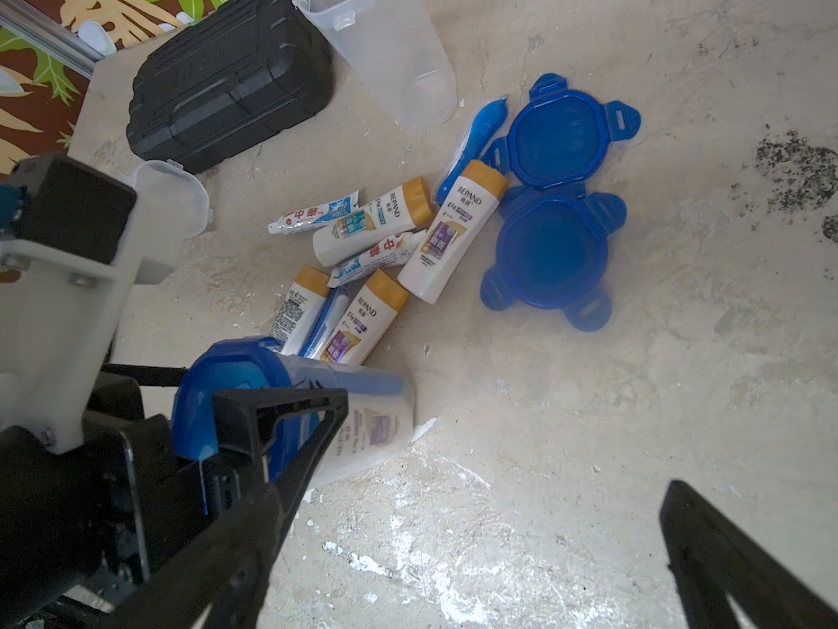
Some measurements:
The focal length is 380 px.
* **the lidded tumbler at (367, 419) lateral offset from the fingertips:** 0.07 meters to the left
* **forward gap from fingertips along the approach axis to the lidded tumbler at (367, 419):** 0.13 meters
